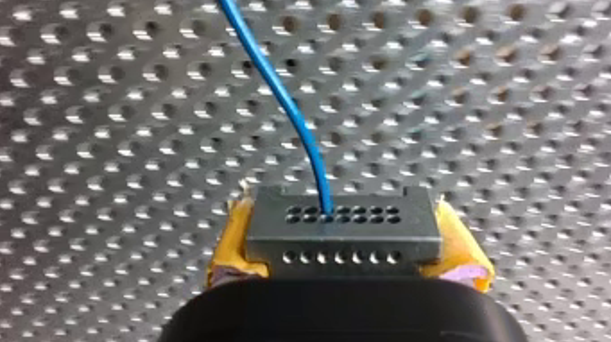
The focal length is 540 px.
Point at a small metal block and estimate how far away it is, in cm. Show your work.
Position in the image: (378, 237)
Opposite edges: (248, 231), (438, 231)
Apparent span = 438 - 248 = 190 px
Physical span ~ 4.0 cm
Depth = focal length * physical span / apparent span = 540 * 4.0 / 190 = 11.4 cm
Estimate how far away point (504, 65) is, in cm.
25.1
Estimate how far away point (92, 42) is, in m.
0.239
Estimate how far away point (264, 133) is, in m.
0.266
